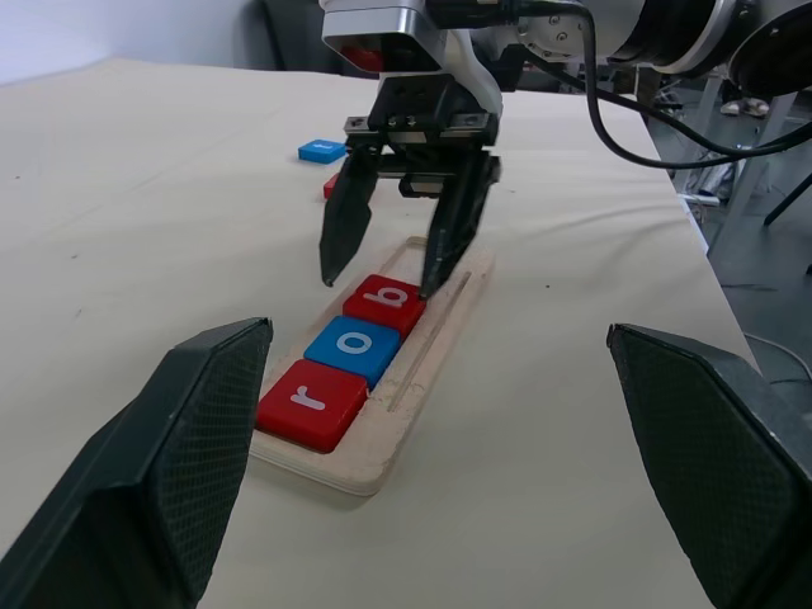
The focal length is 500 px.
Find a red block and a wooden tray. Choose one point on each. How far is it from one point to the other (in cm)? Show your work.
Red block: pixel (311, 406), depth ≈ 16.0 cm
Wooden tray: pixel (357, 468), depth ≈ 14.6 cm
Gap in the image plane ≈ 2.2 cm
Depth gap = 16.0 − 14.6 = 1.4 cm
Total distance = √(gap in the image plane² + depth gap²) = √(2.2² + 1.4²) = 2.6 cm
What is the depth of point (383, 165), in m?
0.240
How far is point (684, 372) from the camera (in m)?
0.075
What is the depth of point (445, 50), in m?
0.203
